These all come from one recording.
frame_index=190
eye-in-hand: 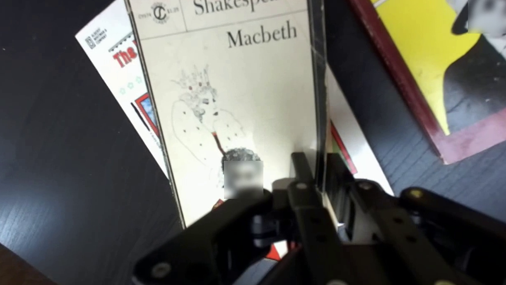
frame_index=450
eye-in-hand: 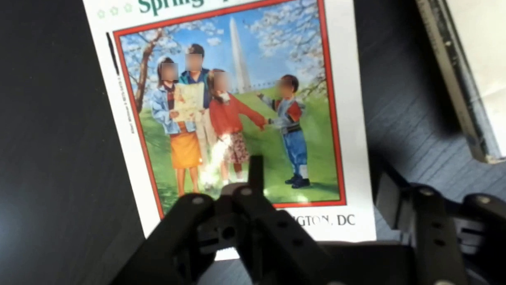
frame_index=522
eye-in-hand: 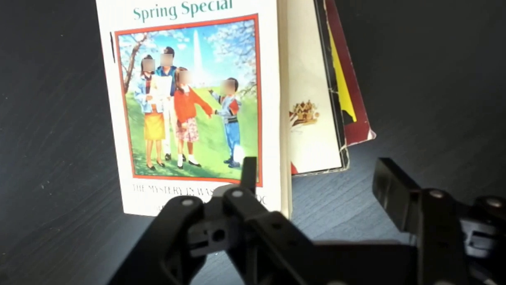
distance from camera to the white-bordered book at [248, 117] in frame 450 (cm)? 16.9 centimeters.
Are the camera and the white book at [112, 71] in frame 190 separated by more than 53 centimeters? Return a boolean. False
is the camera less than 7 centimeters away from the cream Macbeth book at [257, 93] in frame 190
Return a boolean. False
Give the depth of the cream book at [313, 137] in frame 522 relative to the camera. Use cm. 23.4 centimeters.
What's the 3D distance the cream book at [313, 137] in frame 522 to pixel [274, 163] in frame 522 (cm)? 3.6 centimeters.
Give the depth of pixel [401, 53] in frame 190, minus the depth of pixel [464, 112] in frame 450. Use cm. 3.5 centimeters.
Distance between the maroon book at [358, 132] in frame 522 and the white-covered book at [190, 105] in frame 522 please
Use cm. 13.4 centimeters.
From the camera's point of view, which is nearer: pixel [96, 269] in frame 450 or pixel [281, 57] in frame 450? Pixel [281, 57] in frame 450.
